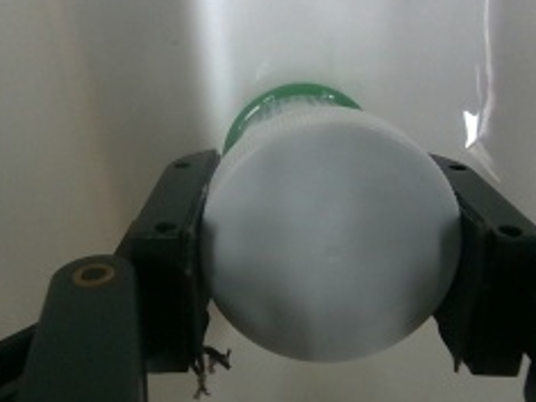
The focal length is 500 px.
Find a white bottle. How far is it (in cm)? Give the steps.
Location: (330, 244)
Edges: (269, 349), (382, 122)
Size in pixels = √((382 − 269)² + (349 − 122)²) = 254 px
True size ≈ 4.1 cm
Distance = focal length × true size / size in pixels = 500 × 4.1 / 254 = 8.1 cm
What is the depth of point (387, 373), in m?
0.17
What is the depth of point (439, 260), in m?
0.08
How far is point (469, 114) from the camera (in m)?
0.14
